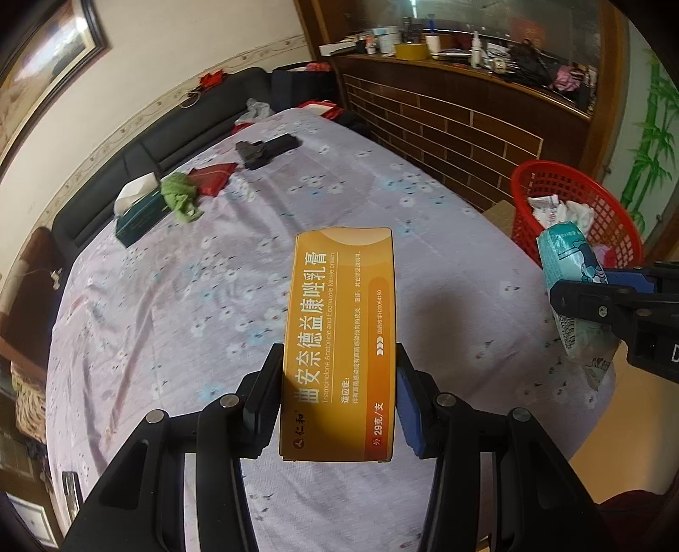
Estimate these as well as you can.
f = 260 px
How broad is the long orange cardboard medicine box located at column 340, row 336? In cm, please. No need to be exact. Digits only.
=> 4
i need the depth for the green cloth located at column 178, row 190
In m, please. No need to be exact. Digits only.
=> 0.39
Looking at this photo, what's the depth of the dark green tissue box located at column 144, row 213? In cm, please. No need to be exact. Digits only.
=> 40
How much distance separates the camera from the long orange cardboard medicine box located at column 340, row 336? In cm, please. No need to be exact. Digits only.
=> 10
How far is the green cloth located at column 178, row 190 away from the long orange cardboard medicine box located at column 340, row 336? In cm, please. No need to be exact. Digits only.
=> 46
